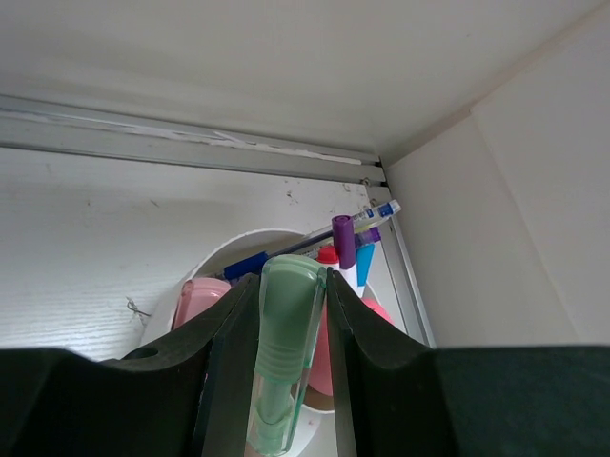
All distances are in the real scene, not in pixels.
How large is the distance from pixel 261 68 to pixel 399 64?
0.395 ft

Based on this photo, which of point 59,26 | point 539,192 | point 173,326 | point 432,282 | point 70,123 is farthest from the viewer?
point 432,282

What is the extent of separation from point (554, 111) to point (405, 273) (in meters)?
0.22

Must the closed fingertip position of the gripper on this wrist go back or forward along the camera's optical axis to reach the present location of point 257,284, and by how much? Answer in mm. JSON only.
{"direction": "back", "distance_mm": 20}

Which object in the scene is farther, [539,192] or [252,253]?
[539,192]

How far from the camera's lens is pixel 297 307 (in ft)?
0.49

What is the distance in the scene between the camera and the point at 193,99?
12.41 inches

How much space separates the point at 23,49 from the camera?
0.766 feet

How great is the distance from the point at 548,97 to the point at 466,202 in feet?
0.41

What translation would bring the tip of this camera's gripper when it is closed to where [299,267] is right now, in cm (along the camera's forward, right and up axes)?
(0.1, 0.2, 0.5)

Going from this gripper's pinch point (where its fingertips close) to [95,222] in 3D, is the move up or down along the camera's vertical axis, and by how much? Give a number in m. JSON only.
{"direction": "up", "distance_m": 0.025}

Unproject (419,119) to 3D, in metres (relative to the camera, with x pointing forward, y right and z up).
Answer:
(0.432, 0.130, 0.129)

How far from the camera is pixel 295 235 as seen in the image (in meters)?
0.24

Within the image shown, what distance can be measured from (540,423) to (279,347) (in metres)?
0.13

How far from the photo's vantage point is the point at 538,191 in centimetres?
35.2

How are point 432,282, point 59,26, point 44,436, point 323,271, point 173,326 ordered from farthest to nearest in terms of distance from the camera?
point 432,282 > point 59,26 > point 173,326 > point 323,271 > point 44,436

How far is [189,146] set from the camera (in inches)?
13.22

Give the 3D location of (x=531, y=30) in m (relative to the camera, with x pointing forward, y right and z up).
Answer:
(0.310, 0.187, 0.167)

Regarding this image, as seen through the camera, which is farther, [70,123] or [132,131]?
[132,131]

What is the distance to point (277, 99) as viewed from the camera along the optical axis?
339mm

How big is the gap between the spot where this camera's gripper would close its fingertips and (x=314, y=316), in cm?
1.7

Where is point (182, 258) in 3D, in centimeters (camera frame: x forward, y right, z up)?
(28.4, -9.4, -2.0)

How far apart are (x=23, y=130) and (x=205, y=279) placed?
188 millimetres

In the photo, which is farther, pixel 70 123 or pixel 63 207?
pixel 70 123

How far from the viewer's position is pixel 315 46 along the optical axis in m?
0.28

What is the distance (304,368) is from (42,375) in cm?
13.4

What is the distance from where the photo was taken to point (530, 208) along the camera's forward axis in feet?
1.18
